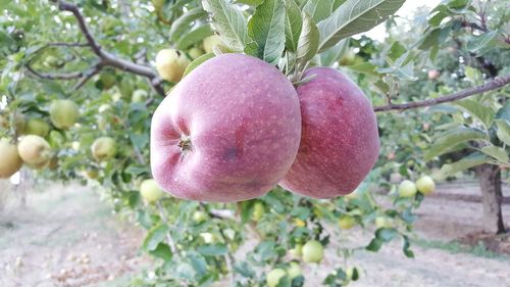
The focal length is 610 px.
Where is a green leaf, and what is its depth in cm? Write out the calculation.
Location: (454, 140)
Edge pixels: (424, 155), (479, 130)
Size in pixels = sqrt((479 - 424)^2 + (155 - 130)^2) = 60 px
True size ≈ 8.1 cm
Depth = focal length * true size / size in pixels = 610 * 8.1 / 60 = 82.3 cm
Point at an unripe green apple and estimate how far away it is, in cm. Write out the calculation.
Location: (171, 64)
Edge pixels: (161, 50), (181, 78)
Size in pixels = sqrt((181 - 161)^2 + (78 - 50)^2) = 34 px
True size ≈ 5.5 cm
Depth = focal length * true size / size in pixels = 610 * 5.5 / 34 = 98.7 cm
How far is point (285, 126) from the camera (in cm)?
55.9
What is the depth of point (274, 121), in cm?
55.4
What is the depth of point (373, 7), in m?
0.591
